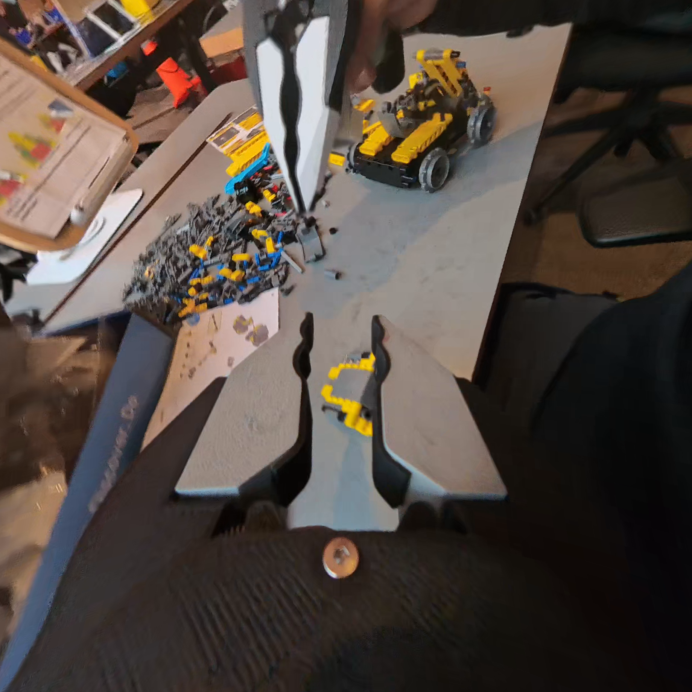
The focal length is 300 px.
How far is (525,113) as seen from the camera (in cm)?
34.2

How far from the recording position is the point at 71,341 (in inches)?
10.35

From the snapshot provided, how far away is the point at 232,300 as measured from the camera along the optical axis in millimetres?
339

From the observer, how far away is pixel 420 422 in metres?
0.079

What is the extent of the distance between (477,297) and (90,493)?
0.335 meters

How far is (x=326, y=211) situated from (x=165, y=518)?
36.9cm

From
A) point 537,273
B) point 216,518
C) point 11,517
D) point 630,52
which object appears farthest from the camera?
point 537,273

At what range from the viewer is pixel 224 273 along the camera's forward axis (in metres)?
0.361

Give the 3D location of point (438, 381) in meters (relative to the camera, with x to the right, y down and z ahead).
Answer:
(0.028, 0.011, 0.093)

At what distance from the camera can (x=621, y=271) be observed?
2.968 feet

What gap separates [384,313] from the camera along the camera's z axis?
27.1cm

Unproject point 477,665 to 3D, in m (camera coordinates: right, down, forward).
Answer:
(0.017, 0.042, 0.040)

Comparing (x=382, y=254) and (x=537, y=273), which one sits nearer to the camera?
(x=382, y=254)

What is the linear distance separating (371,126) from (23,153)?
48.0 cm

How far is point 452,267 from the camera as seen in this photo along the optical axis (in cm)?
27.2

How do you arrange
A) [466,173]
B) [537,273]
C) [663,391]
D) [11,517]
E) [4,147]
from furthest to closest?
[537,273]
[4,147]
[466,173]
[11,517]
[663,391]

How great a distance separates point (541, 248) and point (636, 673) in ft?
3.995

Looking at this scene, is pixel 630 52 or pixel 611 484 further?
pixel 630 52

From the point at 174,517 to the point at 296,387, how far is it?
0.043 meters

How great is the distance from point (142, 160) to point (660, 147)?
3016 mm

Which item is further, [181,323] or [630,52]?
[630,52]

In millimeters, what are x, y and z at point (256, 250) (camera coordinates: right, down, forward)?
(-112, -121, 377)

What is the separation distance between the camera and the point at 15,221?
1.235 ft
